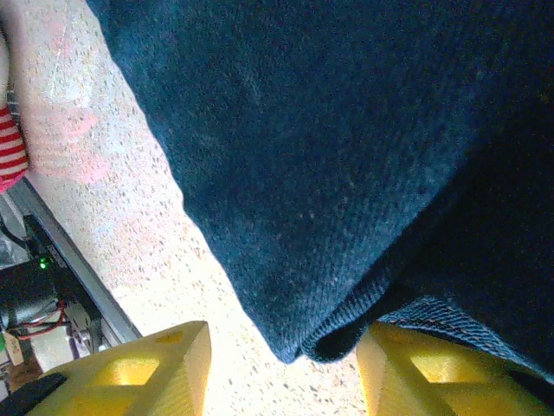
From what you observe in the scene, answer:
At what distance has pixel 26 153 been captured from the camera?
36.9cm

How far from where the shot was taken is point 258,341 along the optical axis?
16.1 cm

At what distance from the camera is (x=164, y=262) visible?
208 mm

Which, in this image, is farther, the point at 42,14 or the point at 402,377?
the point at 42,14

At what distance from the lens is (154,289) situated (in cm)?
22.9

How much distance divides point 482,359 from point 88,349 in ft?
1.34

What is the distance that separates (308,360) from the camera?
0.14 meters

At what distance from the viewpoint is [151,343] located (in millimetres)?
76

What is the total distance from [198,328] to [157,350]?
13 millimetres

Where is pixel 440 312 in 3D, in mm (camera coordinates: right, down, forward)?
(41, 26, 86)

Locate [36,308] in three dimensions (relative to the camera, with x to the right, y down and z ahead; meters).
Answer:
(-0.259, 0.104, 0.359)

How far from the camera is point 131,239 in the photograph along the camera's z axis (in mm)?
235

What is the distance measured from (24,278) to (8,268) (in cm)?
2.4

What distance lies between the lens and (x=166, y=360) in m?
0.07

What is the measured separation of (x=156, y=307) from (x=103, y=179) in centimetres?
9.8

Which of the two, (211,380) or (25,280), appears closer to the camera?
(211,380)

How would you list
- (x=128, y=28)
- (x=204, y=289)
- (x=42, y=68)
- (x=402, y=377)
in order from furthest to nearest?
(x=42, y=68) > (x=204, y=289) > (x=128, y=28) > (x=402, y=377)

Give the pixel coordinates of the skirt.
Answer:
[329, 173]
